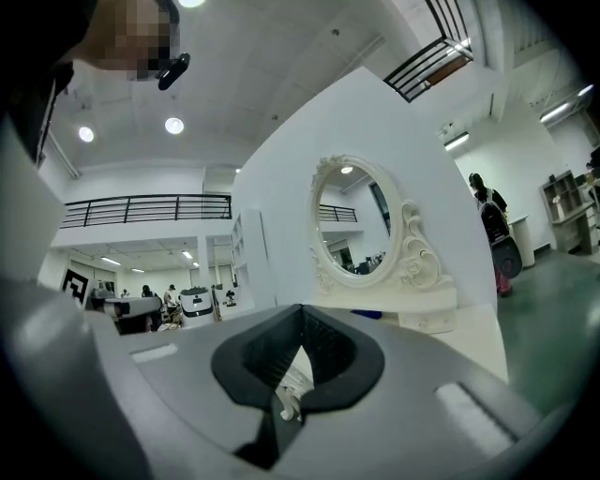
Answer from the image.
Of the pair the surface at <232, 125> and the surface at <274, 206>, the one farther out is the surface at <232, 125>.
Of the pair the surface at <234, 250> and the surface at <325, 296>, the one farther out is the surface at <234, 250>.
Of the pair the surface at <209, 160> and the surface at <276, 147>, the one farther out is the surface at <209, 160>.
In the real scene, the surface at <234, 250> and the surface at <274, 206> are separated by 1.21 metres, point to point.
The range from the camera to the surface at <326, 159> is 0.70 metres.
